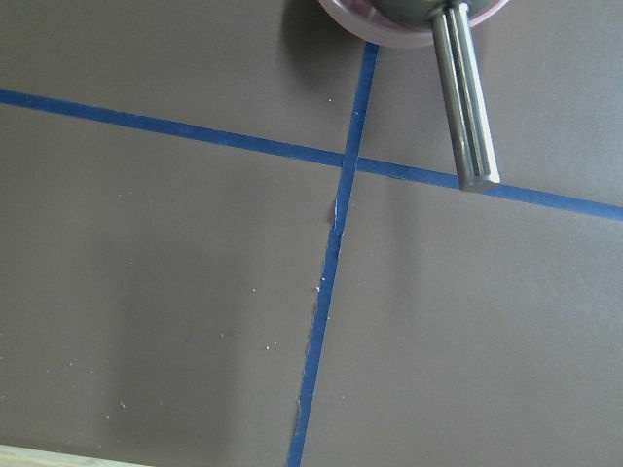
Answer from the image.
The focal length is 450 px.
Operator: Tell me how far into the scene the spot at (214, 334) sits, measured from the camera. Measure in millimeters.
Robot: 326 mm.
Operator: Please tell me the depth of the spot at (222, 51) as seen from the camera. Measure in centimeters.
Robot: 32.5 cm.
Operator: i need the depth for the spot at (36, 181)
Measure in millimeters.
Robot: 321 mm.
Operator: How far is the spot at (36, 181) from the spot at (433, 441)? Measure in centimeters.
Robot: 34.4 cm.
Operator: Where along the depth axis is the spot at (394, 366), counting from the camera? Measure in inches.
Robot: 13.0 in.
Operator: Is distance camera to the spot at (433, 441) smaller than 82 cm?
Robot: Yes.
